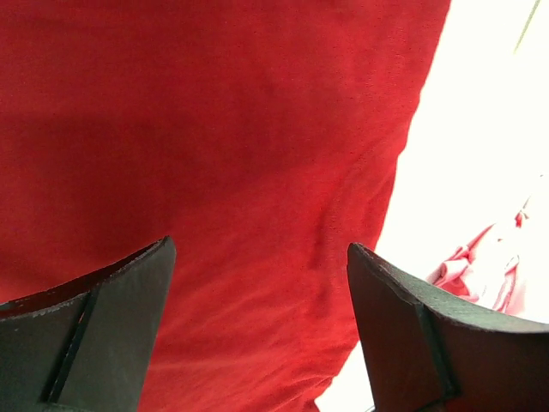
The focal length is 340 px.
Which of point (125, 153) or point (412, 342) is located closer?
point (412, 342)

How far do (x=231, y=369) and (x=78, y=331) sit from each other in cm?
19.1

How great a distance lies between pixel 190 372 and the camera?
0.723ft

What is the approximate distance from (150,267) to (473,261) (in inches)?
16.43

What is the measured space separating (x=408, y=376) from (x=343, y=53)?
0.147 meters

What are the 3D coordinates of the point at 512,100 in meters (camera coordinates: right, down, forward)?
(0.225, -0.101, 0.312)

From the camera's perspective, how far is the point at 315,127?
180 millimetres

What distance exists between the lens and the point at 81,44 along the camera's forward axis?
107 mm

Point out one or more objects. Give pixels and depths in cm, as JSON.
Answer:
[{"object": "pink shirt", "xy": [485, 266], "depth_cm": 42.9}]

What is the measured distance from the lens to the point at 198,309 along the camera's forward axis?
19.5 centimetres

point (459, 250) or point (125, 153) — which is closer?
point (125, 153)

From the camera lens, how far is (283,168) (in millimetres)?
181

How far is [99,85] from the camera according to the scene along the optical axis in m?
0.115

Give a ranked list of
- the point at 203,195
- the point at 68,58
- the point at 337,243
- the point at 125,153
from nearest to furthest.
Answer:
the point at 68,58
the point at 125,153
the point at 203,195
the point at 337,243

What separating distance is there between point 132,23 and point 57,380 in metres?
0.108

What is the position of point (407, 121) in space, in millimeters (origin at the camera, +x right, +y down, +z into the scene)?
(89, -58, 222)

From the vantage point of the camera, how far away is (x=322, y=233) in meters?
0.226

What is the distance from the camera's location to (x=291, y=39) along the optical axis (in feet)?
0.486
